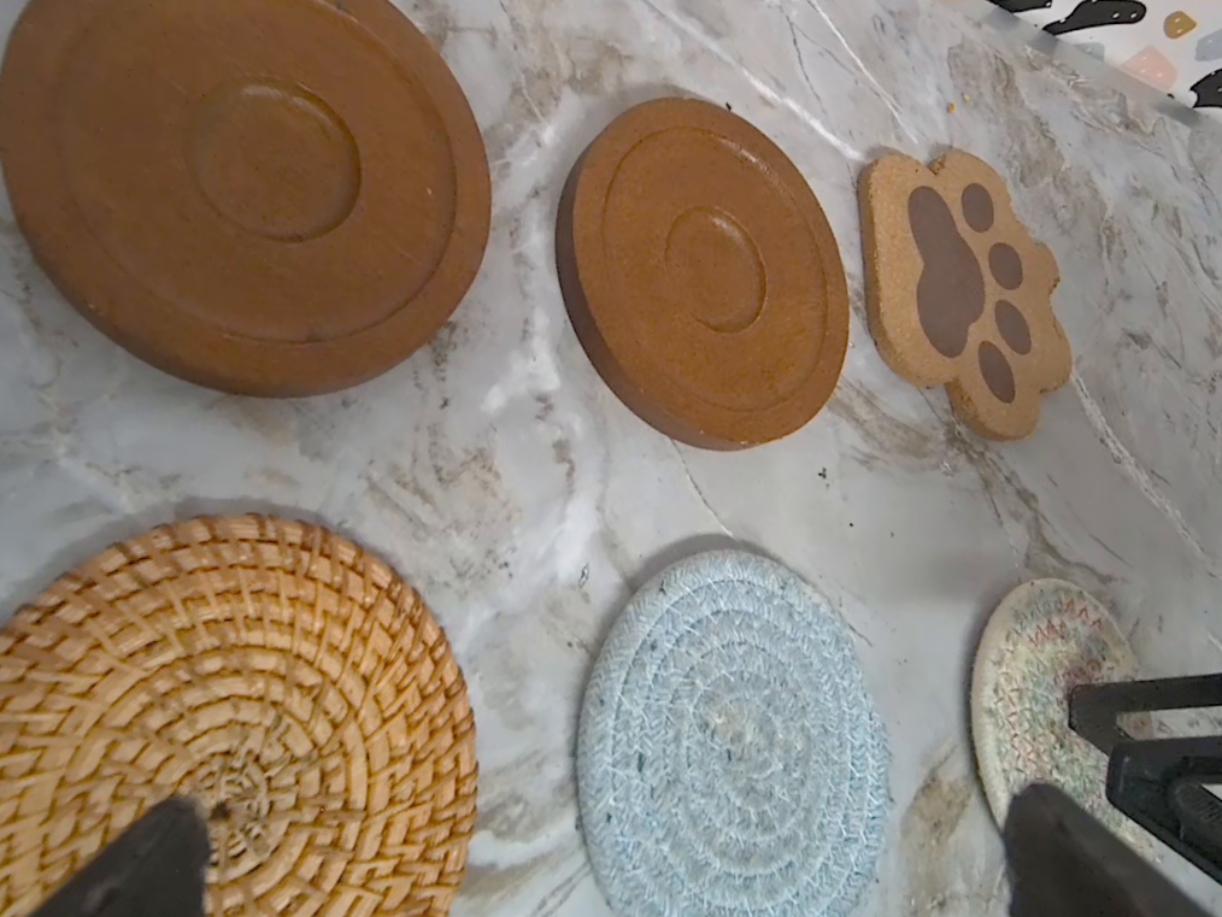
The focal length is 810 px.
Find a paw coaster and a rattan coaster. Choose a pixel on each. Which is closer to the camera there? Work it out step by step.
Paw coaster: at (956, 263), depth ≈ 33.1 cm
Rattan coaster: at (233, 669), depth ≈ 17.0 cm
Depths: 17.0 < 33.1
Closer: rattan coaster
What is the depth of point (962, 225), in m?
0.34
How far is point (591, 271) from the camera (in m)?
0.23
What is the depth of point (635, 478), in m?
0.24
